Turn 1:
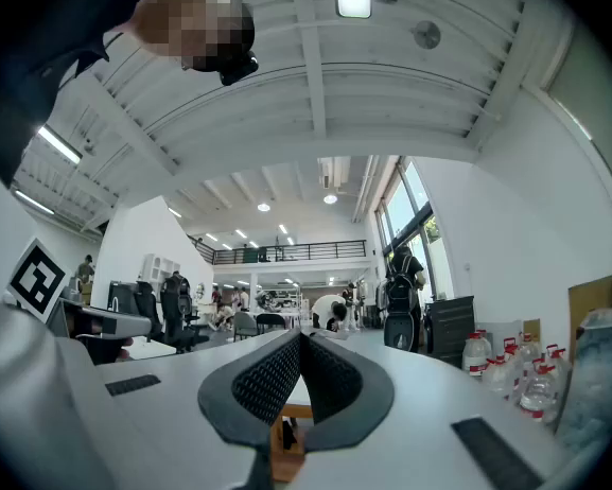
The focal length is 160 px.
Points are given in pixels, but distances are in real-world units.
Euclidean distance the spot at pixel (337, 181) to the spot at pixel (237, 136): 4.82 m
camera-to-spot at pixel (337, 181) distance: 5.71 m
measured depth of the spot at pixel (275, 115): 1.28 m
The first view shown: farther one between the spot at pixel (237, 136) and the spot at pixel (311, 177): the spot at pixel (311, 177)
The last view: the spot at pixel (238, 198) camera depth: 6.74 m
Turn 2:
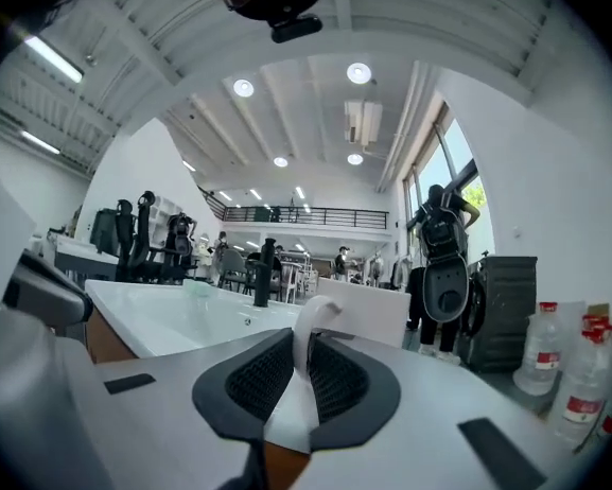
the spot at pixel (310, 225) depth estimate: 6.15 m
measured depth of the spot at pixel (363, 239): 5.81 m
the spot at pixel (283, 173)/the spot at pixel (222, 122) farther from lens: the spot at pixel (283, 173)
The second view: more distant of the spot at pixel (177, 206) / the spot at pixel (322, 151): the spot at pixel (322, 151)
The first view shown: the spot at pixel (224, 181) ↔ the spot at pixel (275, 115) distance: 5.51 m
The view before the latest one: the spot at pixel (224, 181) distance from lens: 5.74 m
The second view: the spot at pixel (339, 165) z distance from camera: 6.25 m
